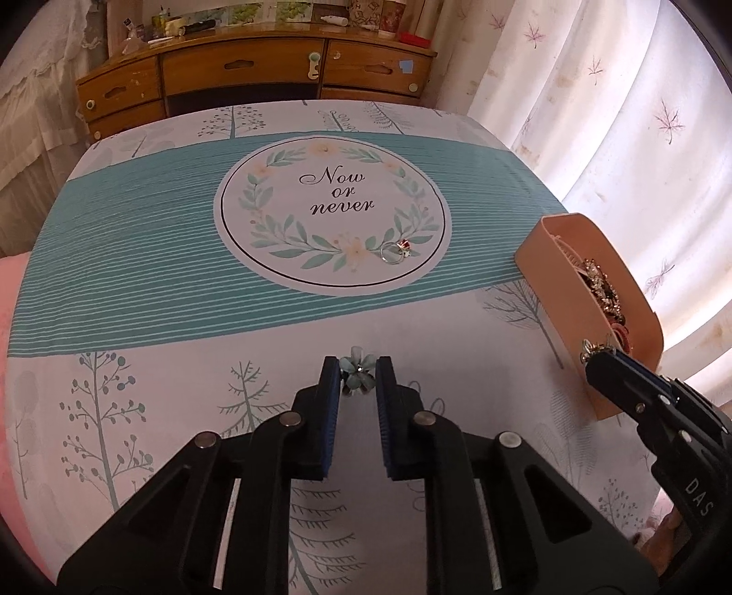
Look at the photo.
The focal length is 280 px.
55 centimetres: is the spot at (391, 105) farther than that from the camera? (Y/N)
N
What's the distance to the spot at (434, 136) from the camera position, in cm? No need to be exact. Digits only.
34
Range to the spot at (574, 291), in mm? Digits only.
170
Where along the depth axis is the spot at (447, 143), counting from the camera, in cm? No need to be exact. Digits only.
34
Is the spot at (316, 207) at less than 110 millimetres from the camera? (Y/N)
N
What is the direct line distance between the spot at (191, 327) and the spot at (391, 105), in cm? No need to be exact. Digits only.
43
